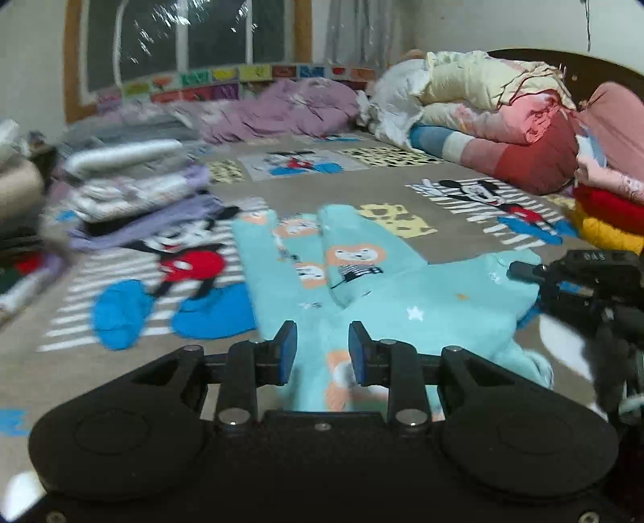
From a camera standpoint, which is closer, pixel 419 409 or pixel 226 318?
pixel 419 409

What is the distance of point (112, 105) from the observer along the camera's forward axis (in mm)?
1205

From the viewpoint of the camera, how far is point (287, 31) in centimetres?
147.3

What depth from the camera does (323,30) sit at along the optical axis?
145.6cm

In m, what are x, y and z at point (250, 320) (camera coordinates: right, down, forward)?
(-0.065, 0.054, 0.259)

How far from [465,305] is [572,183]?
2.462 feet

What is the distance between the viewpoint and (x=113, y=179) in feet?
1.235

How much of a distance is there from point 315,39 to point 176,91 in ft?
2.918

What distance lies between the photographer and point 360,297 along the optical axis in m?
0.242

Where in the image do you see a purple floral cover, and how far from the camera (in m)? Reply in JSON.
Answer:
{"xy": [282, 109], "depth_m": 1.394}

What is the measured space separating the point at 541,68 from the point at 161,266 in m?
1.194

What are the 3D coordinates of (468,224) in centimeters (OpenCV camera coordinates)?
(23.7, -5.8, 45.0)

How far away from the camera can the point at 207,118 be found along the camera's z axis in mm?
1262

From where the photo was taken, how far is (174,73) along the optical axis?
4.212 ft

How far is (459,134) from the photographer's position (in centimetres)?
81.6

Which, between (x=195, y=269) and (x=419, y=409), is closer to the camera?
(x=419, y=409)

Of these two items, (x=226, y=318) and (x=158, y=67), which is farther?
(x=158, y=67)

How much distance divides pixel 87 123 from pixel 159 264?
1573 millimetres
